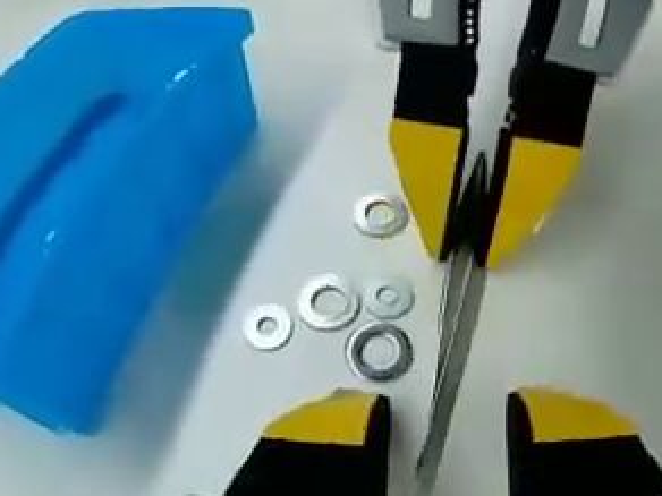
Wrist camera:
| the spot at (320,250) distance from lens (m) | 0.166 |
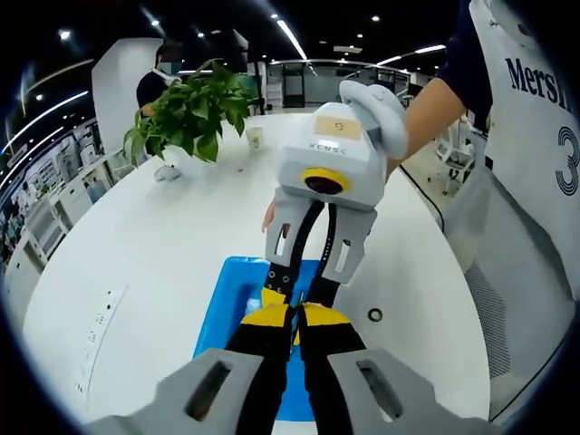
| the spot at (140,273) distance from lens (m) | 0.250 |
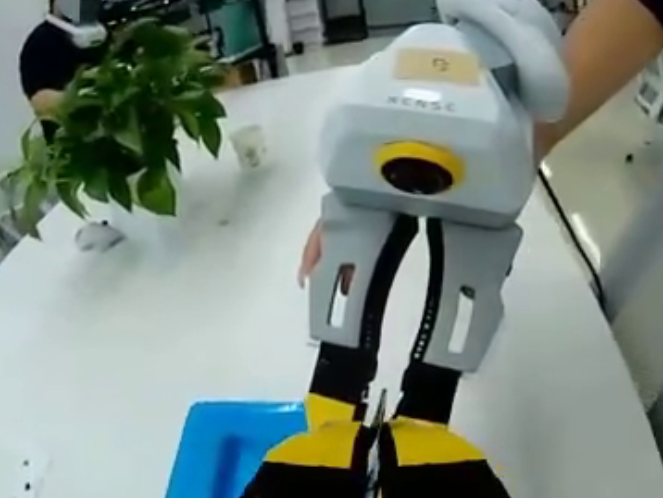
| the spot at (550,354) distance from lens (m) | 0.297 |
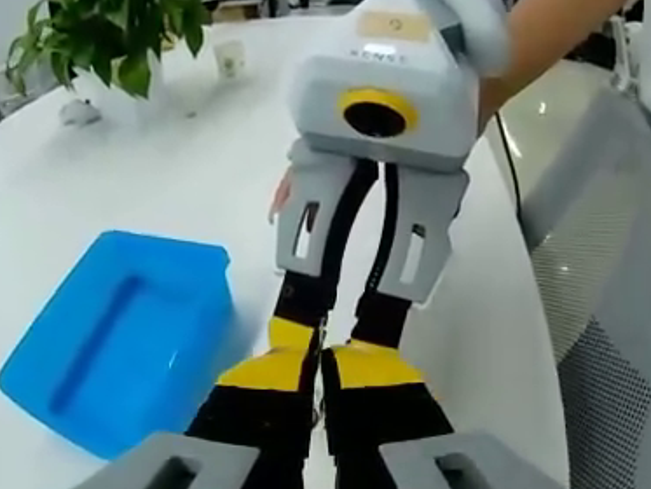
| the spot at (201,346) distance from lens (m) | 0.230 |
